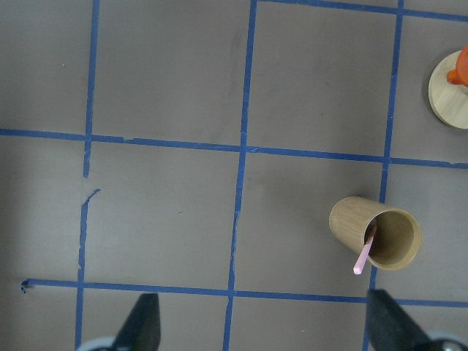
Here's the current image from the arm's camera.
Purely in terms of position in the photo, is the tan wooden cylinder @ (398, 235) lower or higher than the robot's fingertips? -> higher
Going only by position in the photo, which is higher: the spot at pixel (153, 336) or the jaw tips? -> the jaw tips
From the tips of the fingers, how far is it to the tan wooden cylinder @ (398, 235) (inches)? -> 15 inches
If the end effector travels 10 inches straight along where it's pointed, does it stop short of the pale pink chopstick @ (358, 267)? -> no
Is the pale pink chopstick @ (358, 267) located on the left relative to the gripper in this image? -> no
